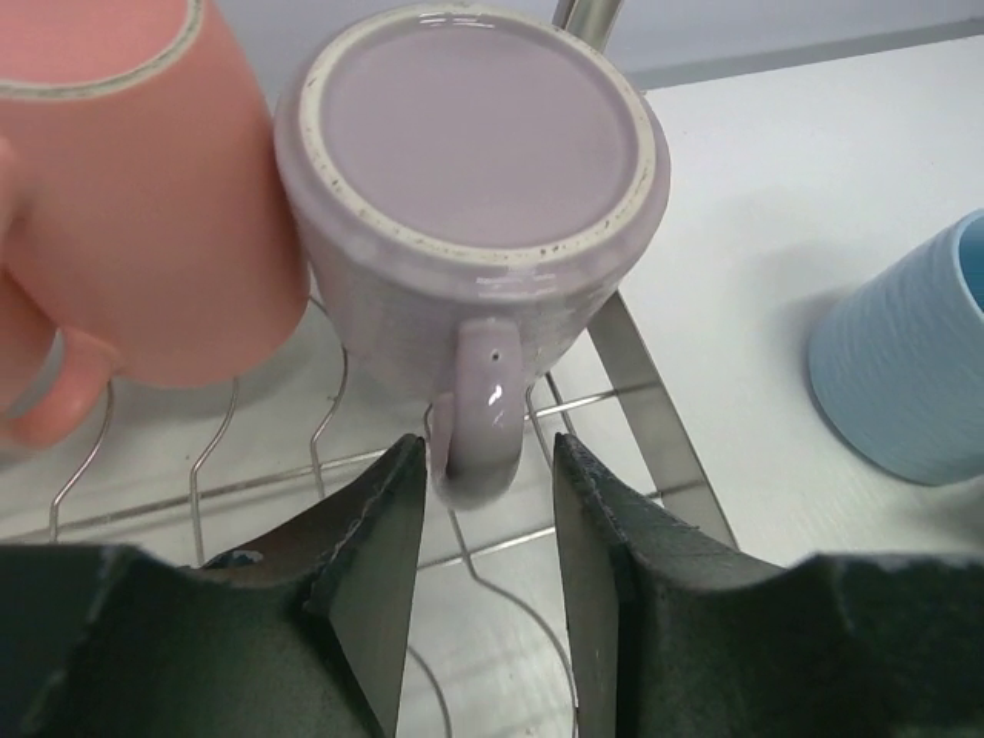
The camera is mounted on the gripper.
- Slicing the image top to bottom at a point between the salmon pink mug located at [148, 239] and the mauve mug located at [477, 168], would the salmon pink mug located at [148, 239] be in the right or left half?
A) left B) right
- A
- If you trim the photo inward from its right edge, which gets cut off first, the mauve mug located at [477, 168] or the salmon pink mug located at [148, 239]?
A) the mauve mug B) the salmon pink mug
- A
